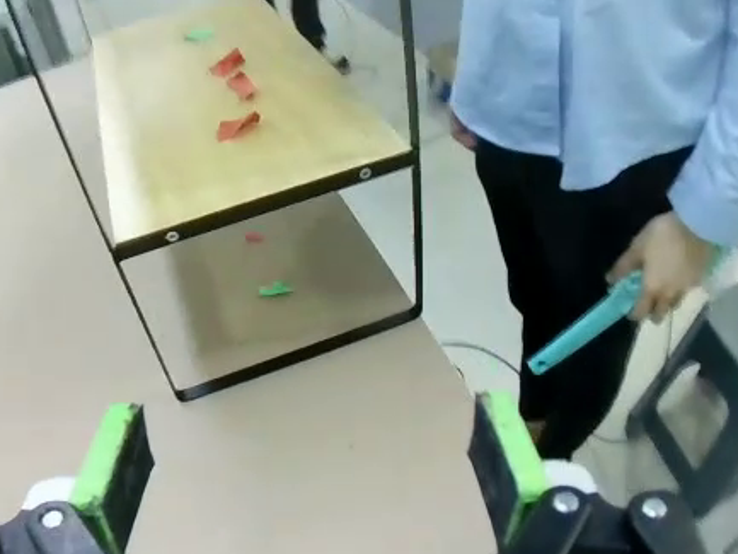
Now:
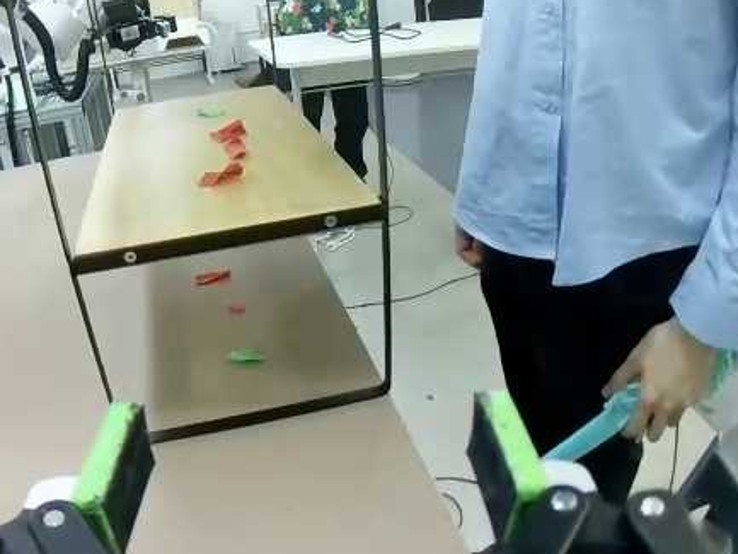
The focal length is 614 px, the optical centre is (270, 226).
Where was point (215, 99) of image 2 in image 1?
[197, 16]
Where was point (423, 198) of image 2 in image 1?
[386, 56]
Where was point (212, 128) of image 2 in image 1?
[208, 60]
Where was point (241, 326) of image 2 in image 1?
[261, 255]
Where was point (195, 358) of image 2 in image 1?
[224, 297]
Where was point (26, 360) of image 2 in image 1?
[53, 322]
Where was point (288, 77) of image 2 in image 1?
out of view
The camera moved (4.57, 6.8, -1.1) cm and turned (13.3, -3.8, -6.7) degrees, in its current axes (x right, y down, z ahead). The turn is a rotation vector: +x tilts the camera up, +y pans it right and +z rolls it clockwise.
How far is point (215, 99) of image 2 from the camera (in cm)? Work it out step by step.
Same point in image 1: (197, 16)
Lens distortion: too large to triangulate
Estimated depth ≈ 70.9 cm
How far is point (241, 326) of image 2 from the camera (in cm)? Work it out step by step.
Same point in image 1: (261, 255)
Lens distortion: small
With the camera's turn undone = (261, 255) rotated by (-13.3, 3.8, 6.7) degrees = (290, 403)
Shift in y = 403 − 326 = 77 px
Pixels from centre = 403 − 226 = 177 px
Depth = (focal length × move down − pixels from centre × move ahead) / shift = (614 × 6.8 − 177 × (-1.1)) / 77 = (4175.2 − (-194.7)) / 77 = 4369.9 / 77 = 56.8 cm
